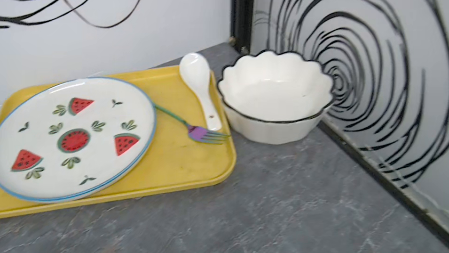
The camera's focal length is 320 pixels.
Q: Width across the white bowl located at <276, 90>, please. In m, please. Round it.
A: Width-wise, the white bowl located at <276, 90> comes in at 0.13m.
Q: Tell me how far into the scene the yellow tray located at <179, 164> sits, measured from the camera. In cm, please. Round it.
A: From where the picture was taken, the yellow tray located at <179, 164> is about 37cm away.
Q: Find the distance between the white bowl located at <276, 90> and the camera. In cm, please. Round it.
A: The white bowl located at <276, 90> lies at roughly 43cm from the camera.
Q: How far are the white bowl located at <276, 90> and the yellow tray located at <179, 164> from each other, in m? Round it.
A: distance from the white bowl located at <276, 90> to the yellow tray located at <179, 164> is roughly 0.17m
